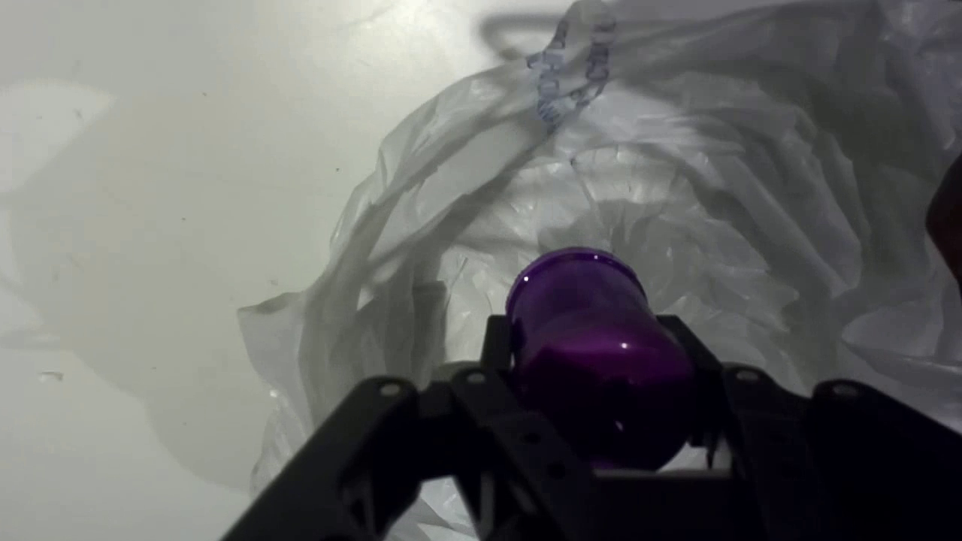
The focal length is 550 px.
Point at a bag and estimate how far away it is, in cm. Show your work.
Position in the image: (726, 147)
Endpoints: (332, 253), (928, 201)
Apparent size = sqrt((928 - 332)**2 + (253 - 201)**2) = 598 px
True size ~ 24.8 cm
Depth = focal length * true size / apparent size = 550 * 24.8 / 598 = 22.8 cm
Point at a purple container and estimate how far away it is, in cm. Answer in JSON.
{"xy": [603, 367], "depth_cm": 13.0}
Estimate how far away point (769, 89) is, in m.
0.214
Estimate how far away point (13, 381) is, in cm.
34.2
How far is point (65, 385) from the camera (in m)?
0.337
